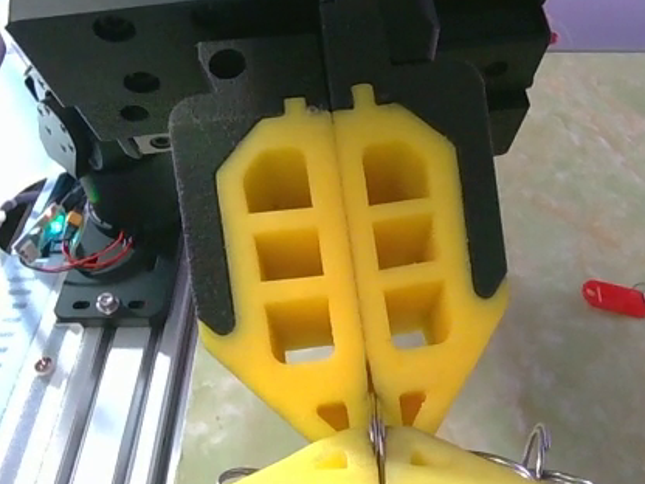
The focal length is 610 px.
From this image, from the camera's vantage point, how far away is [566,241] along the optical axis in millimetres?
430

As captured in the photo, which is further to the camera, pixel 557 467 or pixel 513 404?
pixel 513 404

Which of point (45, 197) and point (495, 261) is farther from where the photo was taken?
point (45, 197)

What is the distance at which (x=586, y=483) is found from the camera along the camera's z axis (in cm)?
31.5

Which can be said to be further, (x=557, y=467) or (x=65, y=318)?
(x=65, y=318)

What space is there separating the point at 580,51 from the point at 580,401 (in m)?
0.402

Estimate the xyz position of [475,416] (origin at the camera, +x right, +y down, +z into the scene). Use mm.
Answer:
(88, 101, 345)

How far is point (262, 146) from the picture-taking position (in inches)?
3.87

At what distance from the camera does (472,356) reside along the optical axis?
0.098 meters

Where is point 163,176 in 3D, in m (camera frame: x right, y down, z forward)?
(-0.104, -0.044, 0.406)

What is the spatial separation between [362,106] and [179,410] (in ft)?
0.981

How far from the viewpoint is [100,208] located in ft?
1.361

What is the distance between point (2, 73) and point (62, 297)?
31.1cm

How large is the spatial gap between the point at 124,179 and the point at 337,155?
32.2 centimetres

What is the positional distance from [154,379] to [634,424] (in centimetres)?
28.3

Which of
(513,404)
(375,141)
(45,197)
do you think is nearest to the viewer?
(375,141)

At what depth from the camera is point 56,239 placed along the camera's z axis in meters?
0.439

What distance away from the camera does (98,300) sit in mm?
394

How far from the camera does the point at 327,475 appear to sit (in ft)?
0.250

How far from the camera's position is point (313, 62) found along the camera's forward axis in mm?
103

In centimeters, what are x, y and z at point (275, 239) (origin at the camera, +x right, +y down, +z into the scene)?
(-0.8, 0.0, 9.9)

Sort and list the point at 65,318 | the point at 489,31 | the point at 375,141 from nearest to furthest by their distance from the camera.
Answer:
the point at 375,141, the point at 489,31, the point at 65,318

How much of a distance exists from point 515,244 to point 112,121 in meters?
0.354
